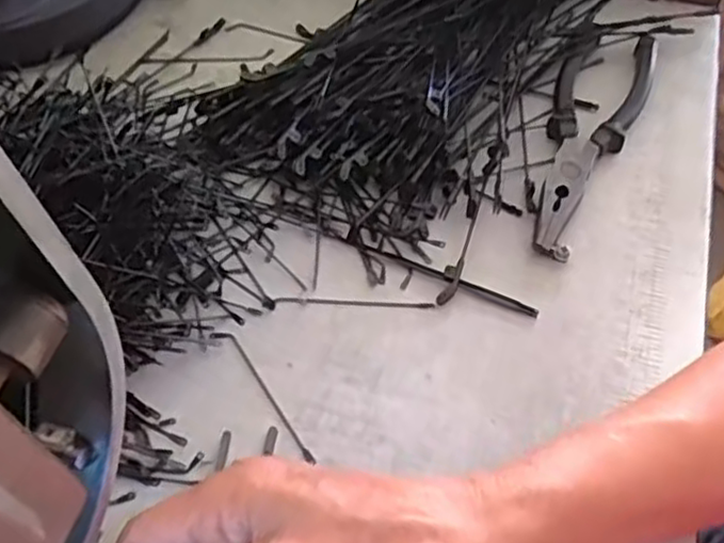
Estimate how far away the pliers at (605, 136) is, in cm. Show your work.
Edge pixels: (646, 33), (538, 251)
Physical size across the view ≈ 14.3 cm
Size in pixels = √((646 - 538)² + (251 - 33)²) = 243 px
Focal length ≈ 740 px
Distance = focal length × physical size / size in pixels = 740 × 14.3 / 243 = 43.5 cm
